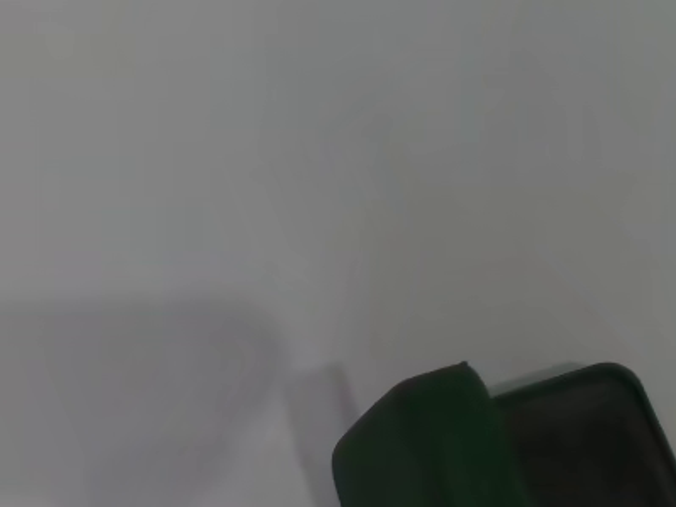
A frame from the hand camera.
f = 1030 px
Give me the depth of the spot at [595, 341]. Approximately 28.2 cm.
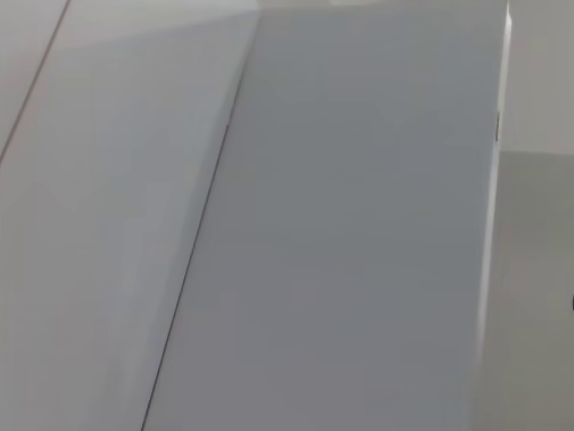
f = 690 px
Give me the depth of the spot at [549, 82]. Approximately 197.9 cm.
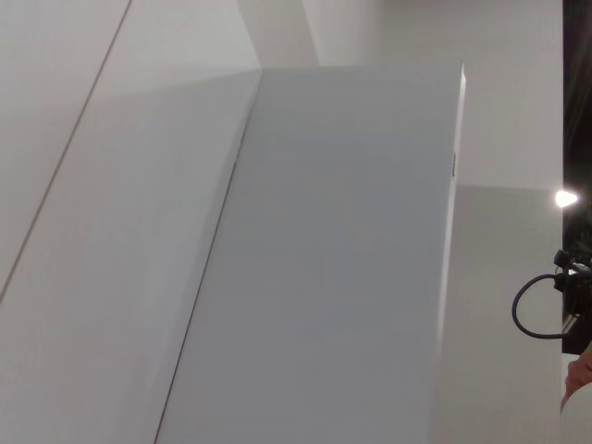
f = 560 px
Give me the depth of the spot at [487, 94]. Approximately 206.5 cm.
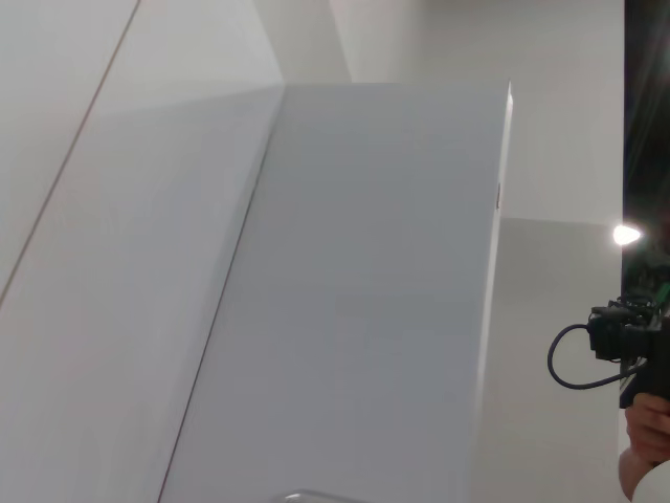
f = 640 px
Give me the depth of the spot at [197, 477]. Approximately 81.1 cm.
